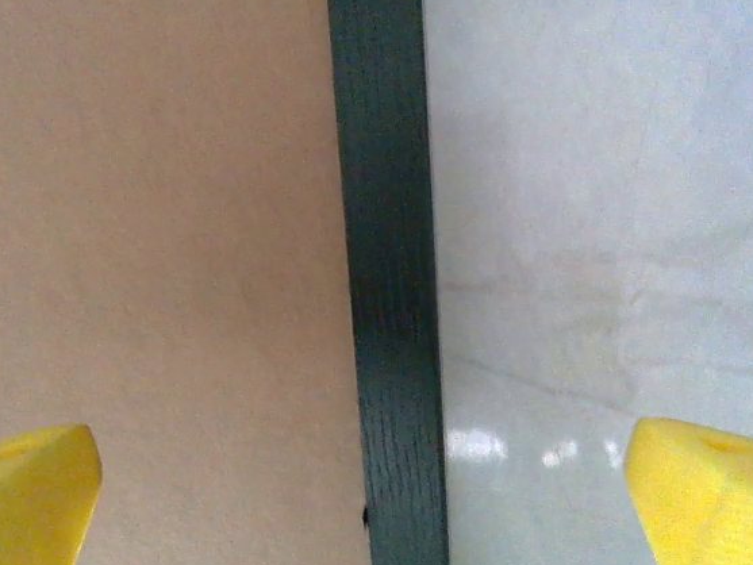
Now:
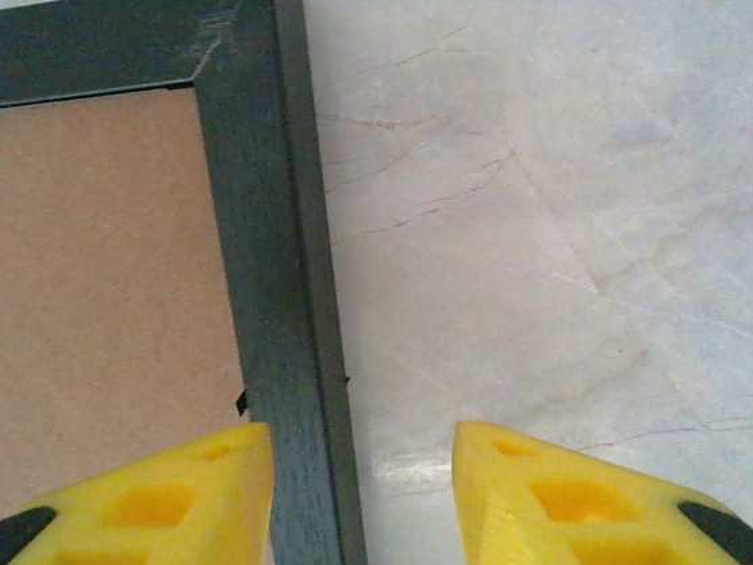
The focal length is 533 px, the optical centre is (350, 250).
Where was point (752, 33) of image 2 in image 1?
out of view
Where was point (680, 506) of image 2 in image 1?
on the gripper
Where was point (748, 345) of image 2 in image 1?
out of view
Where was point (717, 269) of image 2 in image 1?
out of view
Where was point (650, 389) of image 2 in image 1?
out of view
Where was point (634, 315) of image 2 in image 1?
out of view
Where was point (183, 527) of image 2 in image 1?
on the gripper
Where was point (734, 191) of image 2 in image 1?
out of view
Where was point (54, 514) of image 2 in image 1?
on the gripper
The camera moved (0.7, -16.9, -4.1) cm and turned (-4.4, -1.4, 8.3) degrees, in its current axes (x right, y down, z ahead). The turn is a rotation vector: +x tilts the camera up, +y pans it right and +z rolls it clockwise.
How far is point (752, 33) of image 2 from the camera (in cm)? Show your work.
Same point in image 1: out of view, so can't triangulate
Depth by eye: about 10.9 cm
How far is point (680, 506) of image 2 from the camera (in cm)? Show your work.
Same point in image 1: it moves with the camera, so can't triangulate
Depth by eye: about 6.2 cm
